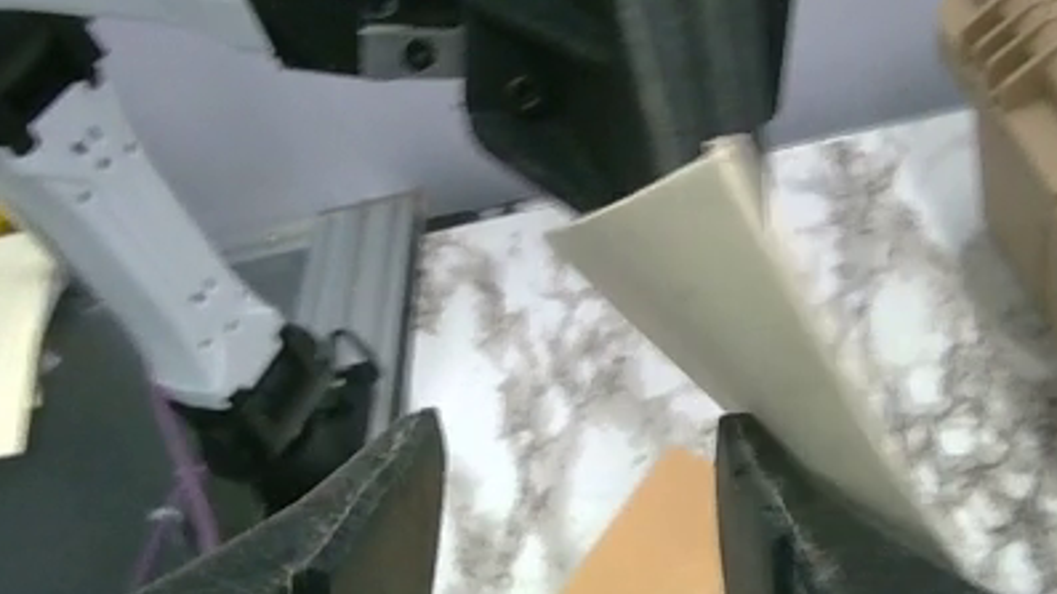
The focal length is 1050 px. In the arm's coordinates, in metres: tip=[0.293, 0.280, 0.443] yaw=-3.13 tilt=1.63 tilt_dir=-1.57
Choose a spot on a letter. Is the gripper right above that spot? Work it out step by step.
Letter: pixel (752, 294)
Where the gripper would land: below the picture
Offset right in the picture ≈ 0.028 m
Offset up in the picture ≈ 0.000 m
Picture right, in the arm's axes = (cos(yaw), sin(yaw)) = (cos(-3.13), sin(-3.13)) = (-1.000, -0.012)
Picture up, in the arm's axes = (-sin(yaw), cos(yaw)) = (0.012, -1.000)
Move = offset right × picture right + offset up × picture up = 0.028 × (-1.000, -0.012) + 0.000 × (0.012, -1.000) = (-0.028, 0.000) m
New position = tip + move = (0.293, 0.280) + (-0.028, 0.000) = (0.265, 0.280) m
Length of the move = √((-0.028)² + 0.000²) = 0.028 m
Lined up (within 0.02 m)? 0.028 ≥ 0.02, so no
